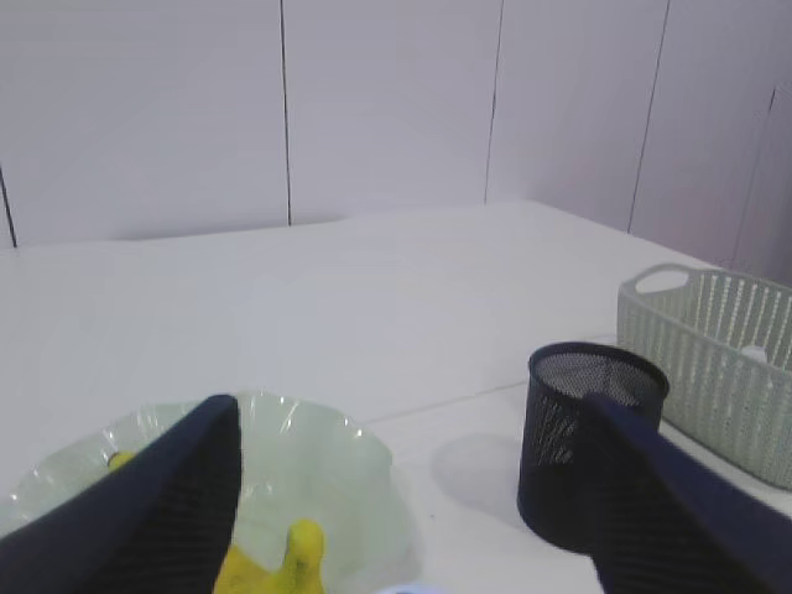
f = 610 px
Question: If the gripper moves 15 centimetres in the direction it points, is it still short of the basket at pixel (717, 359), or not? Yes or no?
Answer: yes

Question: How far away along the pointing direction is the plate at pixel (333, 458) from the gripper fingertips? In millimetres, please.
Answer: 237 millimetres

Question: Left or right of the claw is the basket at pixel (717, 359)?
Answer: right

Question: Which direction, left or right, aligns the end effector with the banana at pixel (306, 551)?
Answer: left

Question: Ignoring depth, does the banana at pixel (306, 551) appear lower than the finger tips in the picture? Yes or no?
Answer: yes

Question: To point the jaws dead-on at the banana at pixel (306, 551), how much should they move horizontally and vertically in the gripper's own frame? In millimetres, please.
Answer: 41 millimetres left and 128 millimetres down

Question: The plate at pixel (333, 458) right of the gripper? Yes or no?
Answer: no

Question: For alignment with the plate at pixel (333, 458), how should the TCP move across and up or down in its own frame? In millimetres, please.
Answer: 46 millimetres left and 188 millimetres down

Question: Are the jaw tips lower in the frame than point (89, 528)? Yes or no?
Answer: no

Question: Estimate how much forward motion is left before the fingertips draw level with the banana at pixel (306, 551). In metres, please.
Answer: 0.10 metres

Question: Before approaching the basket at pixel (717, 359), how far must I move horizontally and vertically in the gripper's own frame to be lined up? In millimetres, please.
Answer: 228 millimetres right and 142 millimetres down

